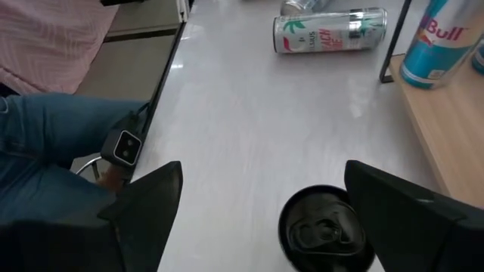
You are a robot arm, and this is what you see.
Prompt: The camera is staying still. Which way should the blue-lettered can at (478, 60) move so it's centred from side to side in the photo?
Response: Left

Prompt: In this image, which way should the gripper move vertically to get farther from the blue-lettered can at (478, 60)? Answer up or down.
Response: Down

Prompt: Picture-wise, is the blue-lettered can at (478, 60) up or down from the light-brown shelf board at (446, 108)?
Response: Up

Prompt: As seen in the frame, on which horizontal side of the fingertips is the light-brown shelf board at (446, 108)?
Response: Right

